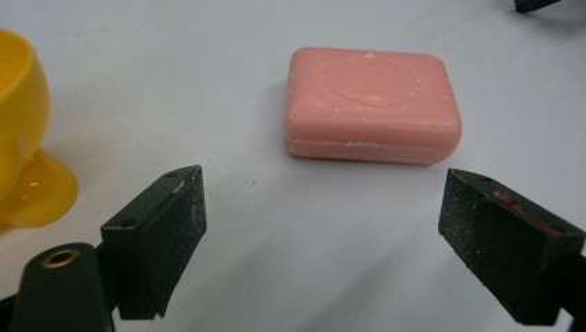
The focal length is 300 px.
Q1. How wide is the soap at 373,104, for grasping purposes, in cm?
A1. 7.3 centimeters

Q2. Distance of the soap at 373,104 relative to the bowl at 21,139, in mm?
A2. 126 millimeters

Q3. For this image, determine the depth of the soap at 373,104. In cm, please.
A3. 12.7 centimeters

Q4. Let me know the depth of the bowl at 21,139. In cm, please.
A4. 9.5 centimeters

